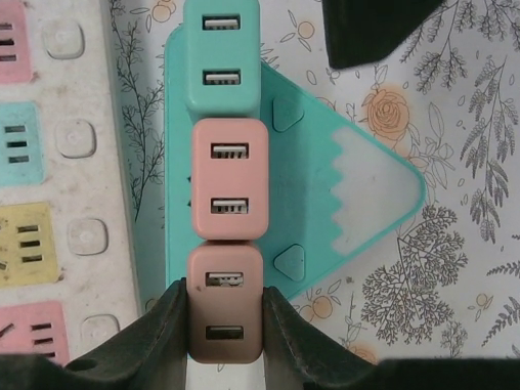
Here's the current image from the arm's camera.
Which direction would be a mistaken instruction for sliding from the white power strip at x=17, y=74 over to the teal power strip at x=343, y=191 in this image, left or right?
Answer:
left
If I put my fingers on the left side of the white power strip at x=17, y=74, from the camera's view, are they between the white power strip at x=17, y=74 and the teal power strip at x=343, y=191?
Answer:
no
